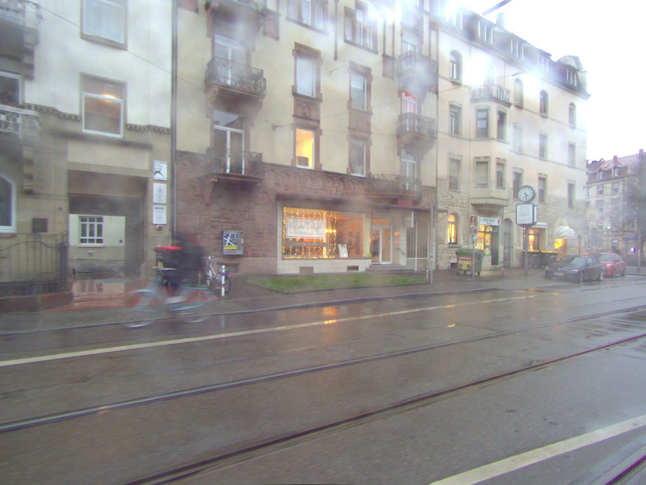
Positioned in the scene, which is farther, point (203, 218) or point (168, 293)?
point (203, 218)

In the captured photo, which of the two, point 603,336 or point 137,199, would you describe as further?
point 137,199

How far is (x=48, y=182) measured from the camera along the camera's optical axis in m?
13.4

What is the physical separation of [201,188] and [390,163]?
11457mm

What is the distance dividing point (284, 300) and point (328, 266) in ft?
32.1

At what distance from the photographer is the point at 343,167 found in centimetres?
2131

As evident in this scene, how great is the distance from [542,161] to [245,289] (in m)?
30.8

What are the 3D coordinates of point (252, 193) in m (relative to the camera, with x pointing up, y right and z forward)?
(2.11, -3.16, 17.82)

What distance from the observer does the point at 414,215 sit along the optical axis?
982 inches

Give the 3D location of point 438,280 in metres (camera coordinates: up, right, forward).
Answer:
(-1.59, 5.03, 17.51)

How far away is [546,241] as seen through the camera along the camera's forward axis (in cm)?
3415

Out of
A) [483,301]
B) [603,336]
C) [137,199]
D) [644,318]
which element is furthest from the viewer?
[137,199]

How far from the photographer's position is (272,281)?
1368 cm

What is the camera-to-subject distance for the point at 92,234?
34564 mm

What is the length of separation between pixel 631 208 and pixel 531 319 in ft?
179

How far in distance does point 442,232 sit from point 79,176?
20.5 metres

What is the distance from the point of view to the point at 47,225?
1340cm

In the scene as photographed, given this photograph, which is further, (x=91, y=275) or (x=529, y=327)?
(x=91, y=275)

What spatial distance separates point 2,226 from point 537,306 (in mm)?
16601

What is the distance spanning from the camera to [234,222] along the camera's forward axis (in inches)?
695

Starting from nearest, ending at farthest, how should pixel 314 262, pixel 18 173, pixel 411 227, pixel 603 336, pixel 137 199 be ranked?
1. pixel 603 336
2. pixel 18 173
3. pixel 137 199
4. pixel 314 262
5. pixel 411 227

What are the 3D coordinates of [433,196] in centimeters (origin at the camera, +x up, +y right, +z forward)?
(281, 697, 2547)

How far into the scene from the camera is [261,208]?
18.5m
